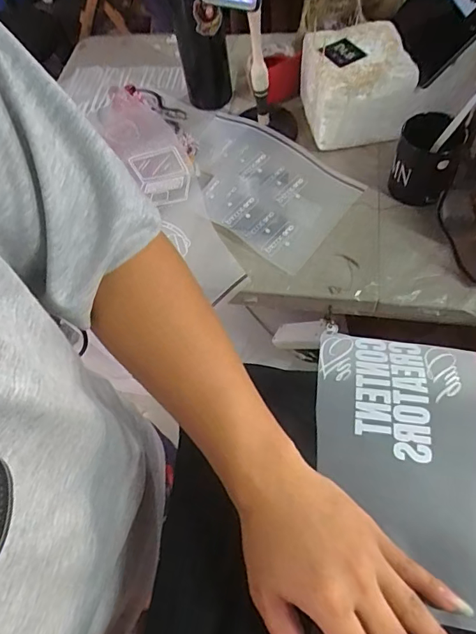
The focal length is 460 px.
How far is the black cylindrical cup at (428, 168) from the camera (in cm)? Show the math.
Endpoints: (438, 112), (413, 206)
Real span ≈ 13.4 cm
Apparent span = sqrt((438 - 413)^2 + (206 - 112)^2) = 97 px
Depth = focal length * real span / apparent span = 460 * 13.4 / 97 = 63.5 cm
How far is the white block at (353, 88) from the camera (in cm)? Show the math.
Endpoints: (360, 23), (360, 146)
Real span ≈ 18.6 cm
Apparent span = 146 - 23 = 123 px
Depth = focal length * real span / apparent span = 460 * 18.6 / 123 = 69.6 cm
